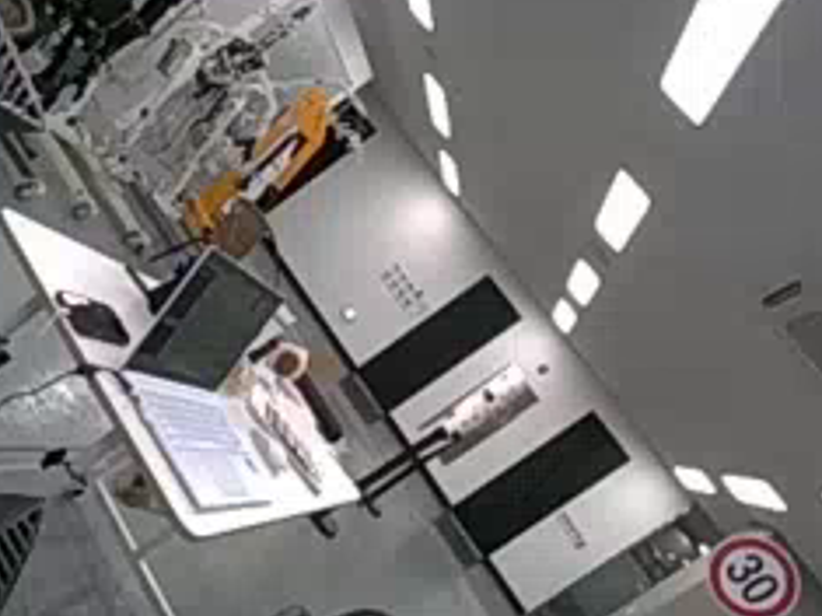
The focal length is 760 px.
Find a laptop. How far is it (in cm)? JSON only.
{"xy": [222, 302], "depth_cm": 126.2}
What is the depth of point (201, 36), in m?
4.917
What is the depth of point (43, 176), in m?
3.832
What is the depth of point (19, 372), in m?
2.455
